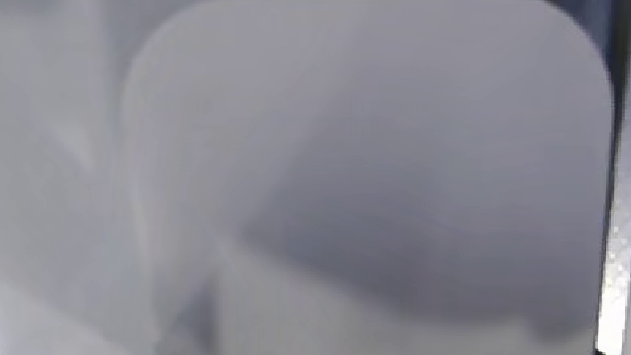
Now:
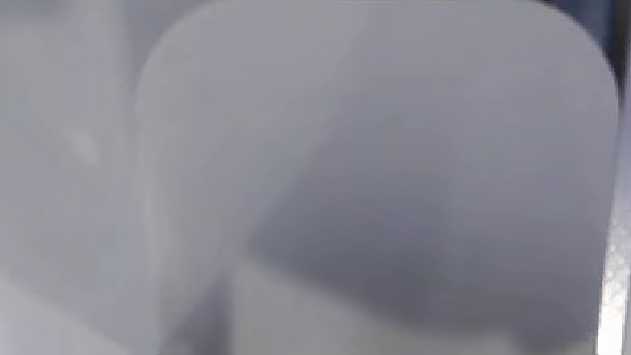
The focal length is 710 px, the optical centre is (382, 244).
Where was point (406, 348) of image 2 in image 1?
[402, 339]
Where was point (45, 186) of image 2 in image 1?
[43, 174]
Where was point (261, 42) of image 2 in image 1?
[256, 30]
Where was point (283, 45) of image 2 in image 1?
[278, 33]
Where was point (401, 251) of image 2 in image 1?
[397, 242]
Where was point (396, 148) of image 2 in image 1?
[392, 138]
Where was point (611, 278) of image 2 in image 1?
[612, 270]
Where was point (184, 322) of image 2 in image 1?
[179, 312]
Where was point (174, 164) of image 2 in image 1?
[168, 153]
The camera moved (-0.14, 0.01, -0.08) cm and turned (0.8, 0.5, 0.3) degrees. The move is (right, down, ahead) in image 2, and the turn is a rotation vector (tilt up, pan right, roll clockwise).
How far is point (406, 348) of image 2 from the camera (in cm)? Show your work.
In image 1: (402, 339)
Lens distortion: small
Without the rotation = (402, 339) rotated by (-0.8, -0.5, -0.3) degrees = (396, 349)
Disparity in x = 396 - 406 = -10 px
Pixels from centre = 396 - 382 = 14 px
Depth = (focal length × move right - pixels from centre × move ahead) / disparity = (710 × (-0.14) - 14 × (-0.08)) / (-10) = (-99.4 - (-1.12)) / (-10) = -98.28 / (-10) = 9.8 cm
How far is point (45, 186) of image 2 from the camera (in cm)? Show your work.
In image 1: (43, 174)
Lens distortion: small
Without the rotation = (43, 174) rotated by (-0.8, -0.5, -0.3) degrees = (35, 186)
Disparity in x = 35 - 45 = -10 px
Pixels from centre = 35 - 382 = -347 px
Depth = (focal length × move right - pixels from centre × move ahead) / disparity = (710 × (-0.14) - (-347) × (-0.08)) / (-10) = (-99.4 - 27.76) / (-10) = -127.16 / (-10) = 12.7 cm
